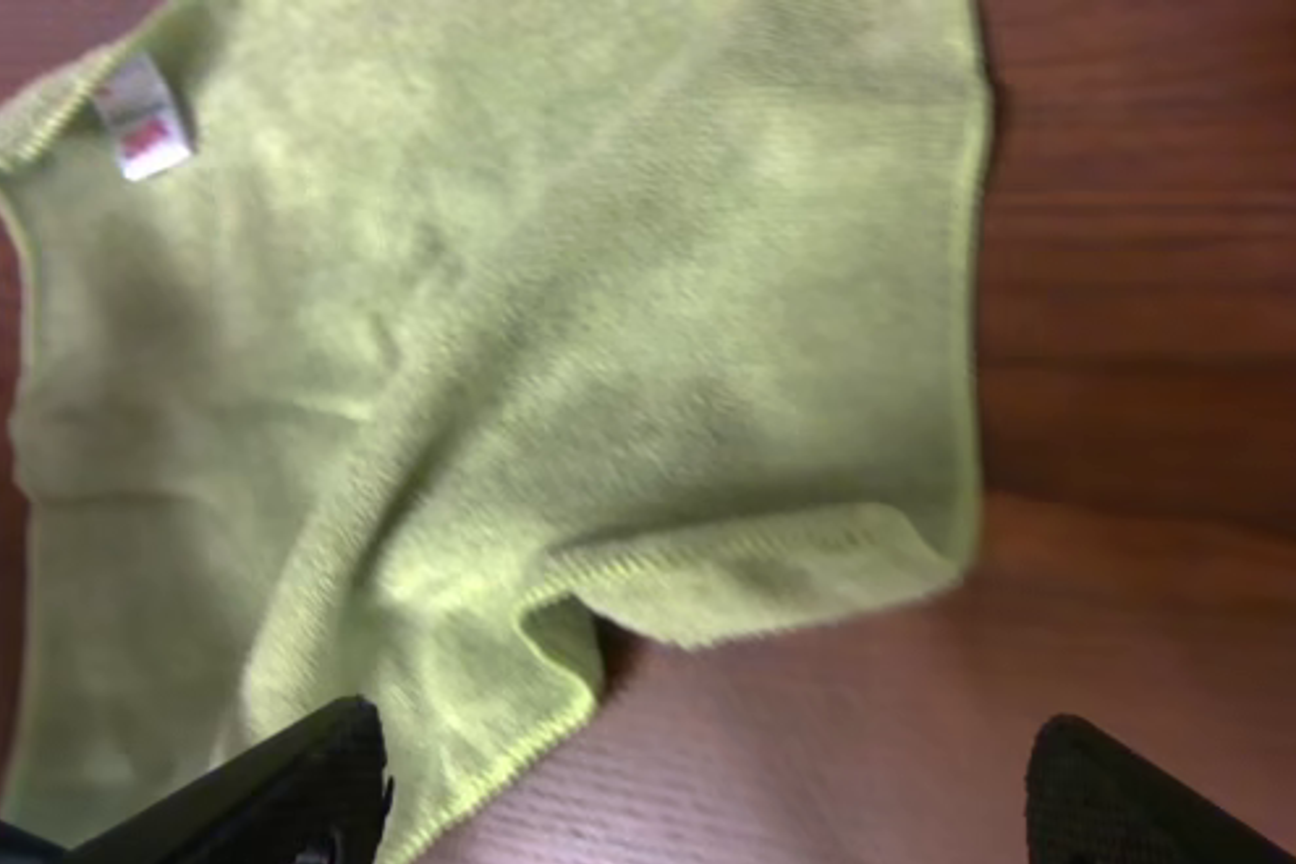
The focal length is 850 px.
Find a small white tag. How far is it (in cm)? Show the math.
Position in the image: (132, 100)
Opposite edges: (108, 130), (173, 103)
Size in pixels = sqrt((173 - 108)^2 + (130 - 103)^2) = 70 px
Physical size: about 2.2 cm
Depth = focal length * physical size / size in pixels = 850 * 2.2 / 70 = 26.7 cm
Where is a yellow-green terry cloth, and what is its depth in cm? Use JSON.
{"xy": [498, 357], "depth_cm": 19.2}
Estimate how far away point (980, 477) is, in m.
0.181
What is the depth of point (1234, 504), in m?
0.167
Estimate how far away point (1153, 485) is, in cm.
17.2
